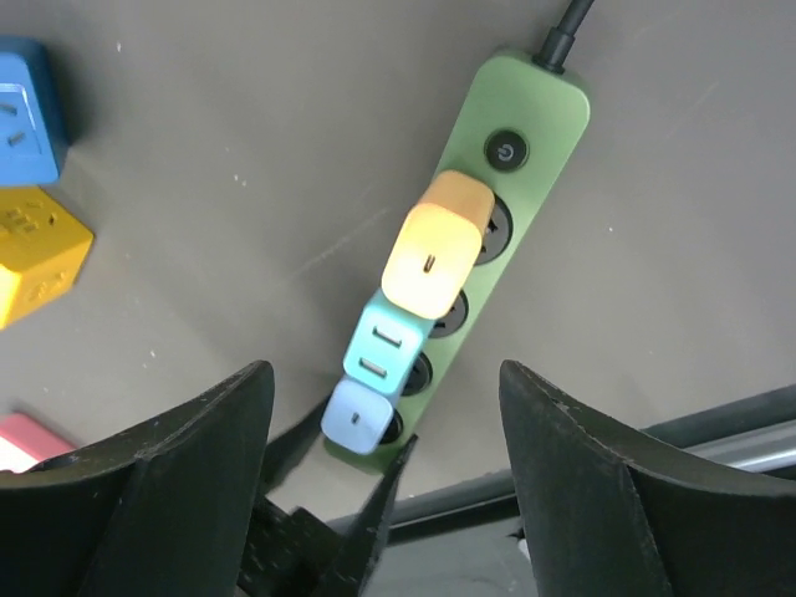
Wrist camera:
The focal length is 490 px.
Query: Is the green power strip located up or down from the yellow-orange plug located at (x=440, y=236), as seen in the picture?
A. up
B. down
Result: A
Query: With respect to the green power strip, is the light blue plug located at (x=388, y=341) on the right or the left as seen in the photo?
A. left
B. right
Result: A
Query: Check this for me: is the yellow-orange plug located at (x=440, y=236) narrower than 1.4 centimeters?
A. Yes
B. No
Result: B
